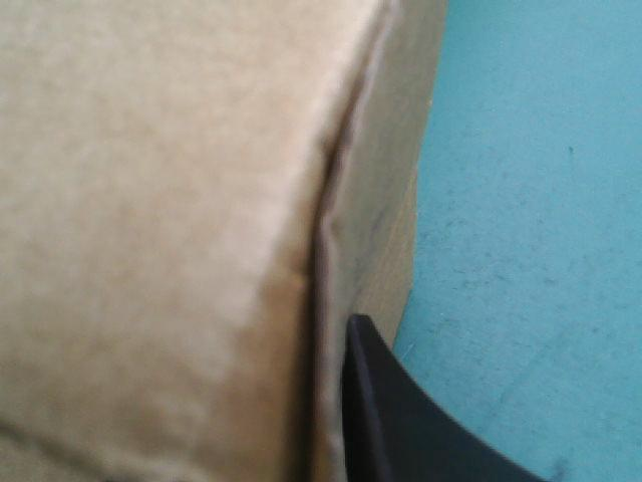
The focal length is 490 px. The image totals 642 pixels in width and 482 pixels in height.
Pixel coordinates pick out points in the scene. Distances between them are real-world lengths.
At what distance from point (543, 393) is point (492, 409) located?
2.2 cm

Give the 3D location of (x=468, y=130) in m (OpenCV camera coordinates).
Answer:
(0.078, -0.045, 0.259)

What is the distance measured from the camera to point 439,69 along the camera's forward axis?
27.6cm

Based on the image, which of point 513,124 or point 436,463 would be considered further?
point 513,124

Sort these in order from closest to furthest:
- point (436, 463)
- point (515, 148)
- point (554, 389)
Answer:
1. point (436, 463)
2. point (554, 389)
3. point (515, 148)

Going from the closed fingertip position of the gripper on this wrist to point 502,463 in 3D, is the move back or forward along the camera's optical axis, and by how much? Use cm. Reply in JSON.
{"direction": "back", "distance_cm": 5.9}

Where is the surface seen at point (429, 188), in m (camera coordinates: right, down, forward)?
(0.055, -0.015, 0.249)

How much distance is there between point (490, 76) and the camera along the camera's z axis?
0.884 feet

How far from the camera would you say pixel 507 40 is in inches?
10.92

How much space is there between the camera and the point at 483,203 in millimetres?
242

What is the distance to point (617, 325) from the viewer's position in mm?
211

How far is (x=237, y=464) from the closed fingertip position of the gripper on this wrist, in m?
0.063

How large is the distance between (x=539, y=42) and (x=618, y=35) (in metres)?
0.040

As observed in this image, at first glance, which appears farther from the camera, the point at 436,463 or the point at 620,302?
the point at 620,302

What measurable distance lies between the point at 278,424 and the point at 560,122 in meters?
0.234

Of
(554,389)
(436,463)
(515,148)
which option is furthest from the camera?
(515,148)

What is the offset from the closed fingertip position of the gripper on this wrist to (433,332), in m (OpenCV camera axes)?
(0.049, 0.019, 0.098)

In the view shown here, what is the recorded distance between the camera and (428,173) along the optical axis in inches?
9.93

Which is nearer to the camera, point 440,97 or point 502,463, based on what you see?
point 502,463

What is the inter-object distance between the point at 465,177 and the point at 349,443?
185 millimetres

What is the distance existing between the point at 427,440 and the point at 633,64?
264mm

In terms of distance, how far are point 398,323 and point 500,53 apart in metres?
0.161

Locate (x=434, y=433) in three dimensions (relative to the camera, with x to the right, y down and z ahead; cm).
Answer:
(1.6, 3.1, 7.1)

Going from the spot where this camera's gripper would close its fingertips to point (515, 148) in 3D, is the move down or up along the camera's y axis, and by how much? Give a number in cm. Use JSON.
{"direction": "up", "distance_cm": 6.7}

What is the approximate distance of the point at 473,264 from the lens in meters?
0.230

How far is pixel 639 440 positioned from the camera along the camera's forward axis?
193 millimetres

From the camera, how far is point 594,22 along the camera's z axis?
0.895ft
